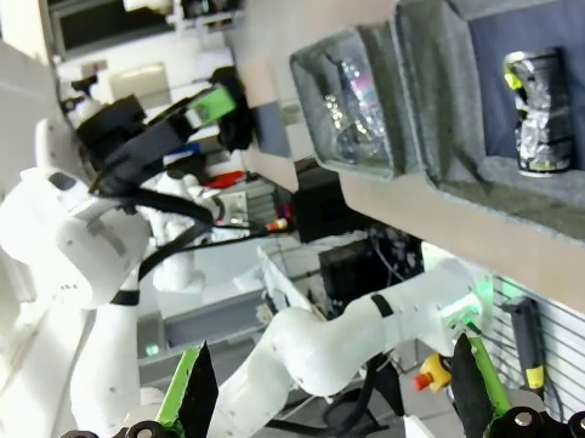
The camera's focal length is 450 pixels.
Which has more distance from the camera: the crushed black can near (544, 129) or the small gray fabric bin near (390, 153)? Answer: The small gray fabric bin.
